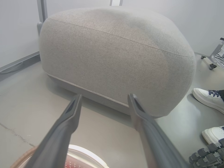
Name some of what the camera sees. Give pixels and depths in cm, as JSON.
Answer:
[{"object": "seat", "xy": [116, 56], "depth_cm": 32.1}]

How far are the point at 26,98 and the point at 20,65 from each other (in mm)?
288

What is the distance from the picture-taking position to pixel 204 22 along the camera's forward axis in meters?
1.039

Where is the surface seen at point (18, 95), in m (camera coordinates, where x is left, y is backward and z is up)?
(0.412, -0.475, -0.050)

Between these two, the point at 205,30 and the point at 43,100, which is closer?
the point at 43,100

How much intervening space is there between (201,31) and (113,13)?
43.68 inches

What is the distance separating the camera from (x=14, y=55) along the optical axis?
532 millimetres

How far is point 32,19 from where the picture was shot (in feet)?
1.816

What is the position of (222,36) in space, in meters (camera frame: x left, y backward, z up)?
(-1.024, -1.040, 0.441)

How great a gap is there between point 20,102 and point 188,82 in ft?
2.005

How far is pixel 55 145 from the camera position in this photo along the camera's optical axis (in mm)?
59

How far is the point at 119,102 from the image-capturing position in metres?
0.403

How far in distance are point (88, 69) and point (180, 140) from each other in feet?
1.511

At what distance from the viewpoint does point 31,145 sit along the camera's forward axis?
13.60 inches

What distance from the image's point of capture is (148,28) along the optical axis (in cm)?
34.8

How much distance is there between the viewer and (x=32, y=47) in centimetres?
61.6

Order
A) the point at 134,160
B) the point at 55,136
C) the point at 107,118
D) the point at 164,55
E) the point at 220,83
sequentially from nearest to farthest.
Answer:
the point at 55,136, the point at 164,55, the point at 134,160, the point at 107,118, the point at 220,83

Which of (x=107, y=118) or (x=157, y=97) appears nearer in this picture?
(x=157, y=97)
